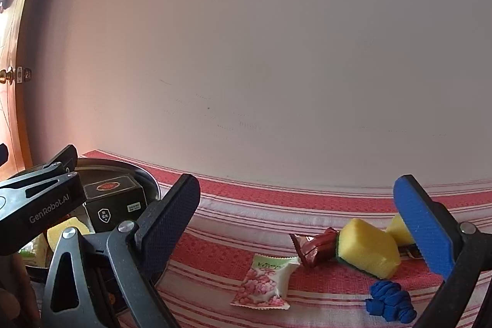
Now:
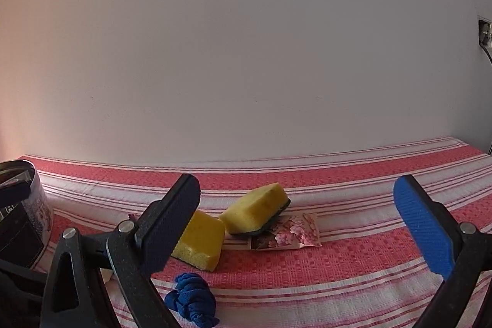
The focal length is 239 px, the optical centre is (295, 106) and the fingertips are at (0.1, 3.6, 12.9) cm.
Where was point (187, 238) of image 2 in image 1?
[380, 250]
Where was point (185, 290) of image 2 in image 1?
[389, 294]
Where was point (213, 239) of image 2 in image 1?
[393, 252]
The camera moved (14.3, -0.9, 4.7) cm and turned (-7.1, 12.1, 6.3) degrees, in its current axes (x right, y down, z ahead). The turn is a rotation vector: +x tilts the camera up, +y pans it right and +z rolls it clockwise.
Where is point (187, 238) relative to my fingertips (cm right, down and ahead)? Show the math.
In image 1: (380, 250)
Lens distortion: too large to triangulate
Depth by eye ≈ 16.6 cm
Right of the camera ≈ -9.1 cm
Down from the camera ≈ 11.2 cm
From the fingertips = (right, down, depth) - fingertips = (-9.1, 11.2, 16.6) - (0.1, 3.6, 12.9) = (-9.2, 7.6, 3.7) cm
Is that point where the fingertips would close? no
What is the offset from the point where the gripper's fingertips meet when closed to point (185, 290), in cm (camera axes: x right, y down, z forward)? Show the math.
In image 1: (389, 294)
Lens distortion: too large to triangulate
Depth by eye ≈ 12.8 cm
Right of the camera ≈ -8.4 cm
Down from the camera ≈ 14.1 cm
From the fingertips = (right, down, depth) - fingertips = (-8.4, 14.1, 12.8) - (0.1, 3.6, 12.9) = (-8.5, 10.5, -0.1) cm
Is that point where the fingertips would close? no
